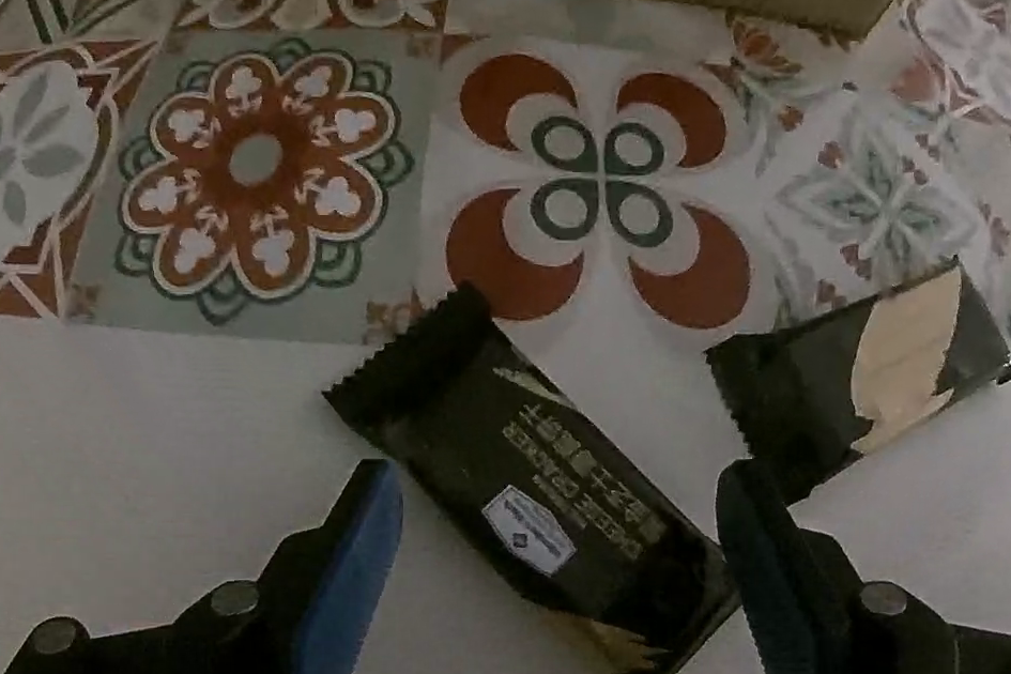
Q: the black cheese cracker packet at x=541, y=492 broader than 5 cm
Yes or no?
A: no
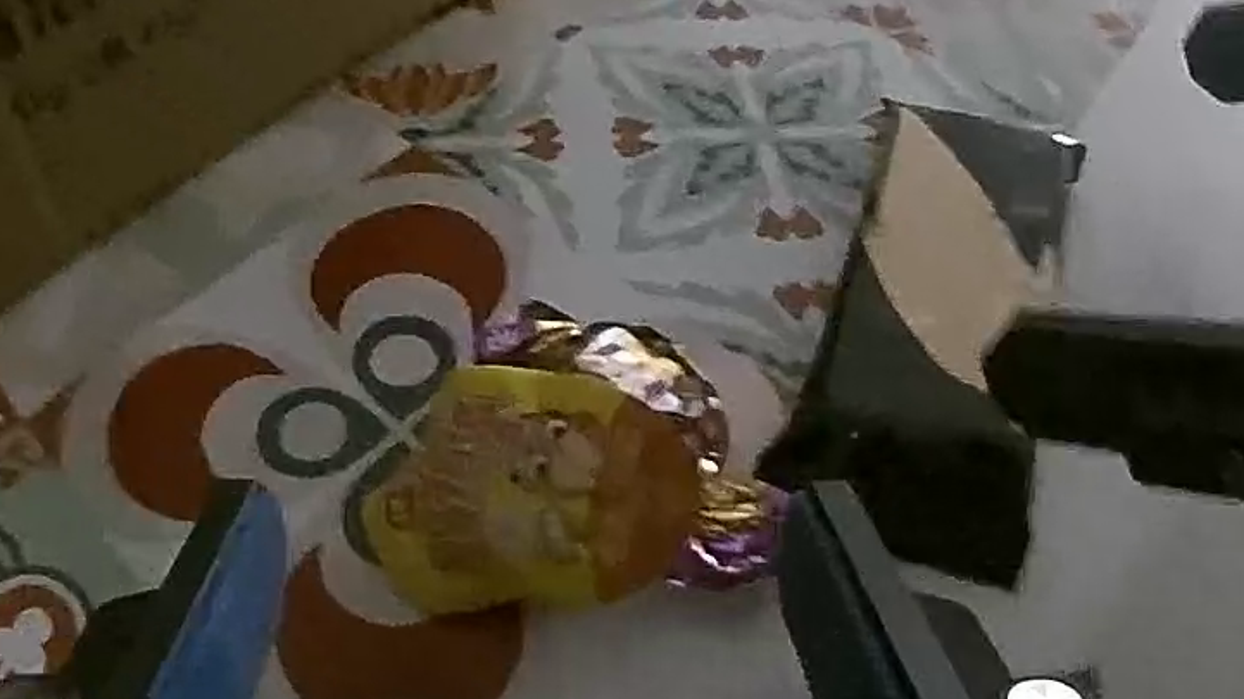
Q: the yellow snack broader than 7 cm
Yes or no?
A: no
